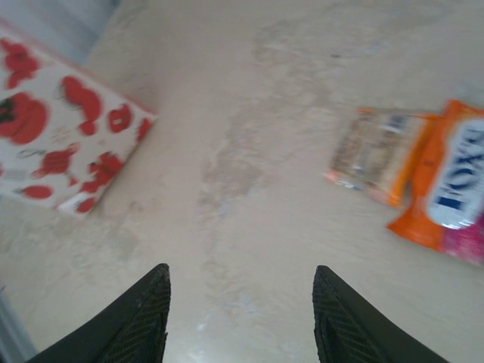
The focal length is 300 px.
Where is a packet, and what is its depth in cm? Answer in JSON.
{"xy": [379, 150], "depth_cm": 27.9}
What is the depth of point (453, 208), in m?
0.232
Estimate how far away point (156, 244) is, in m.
0.395
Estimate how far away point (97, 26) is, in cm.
74.5
